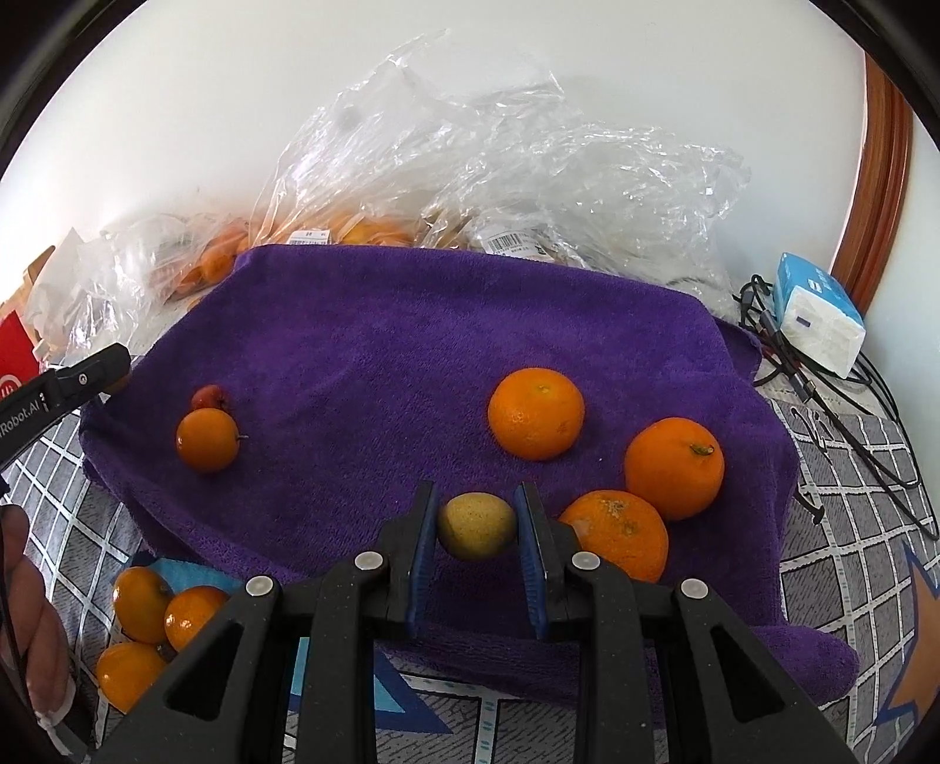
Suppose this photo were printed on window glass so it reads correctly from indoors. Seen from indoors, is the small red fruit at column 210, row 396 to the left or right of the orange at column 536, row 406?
left
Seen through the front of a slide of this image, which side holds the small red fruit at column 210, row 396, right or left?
left
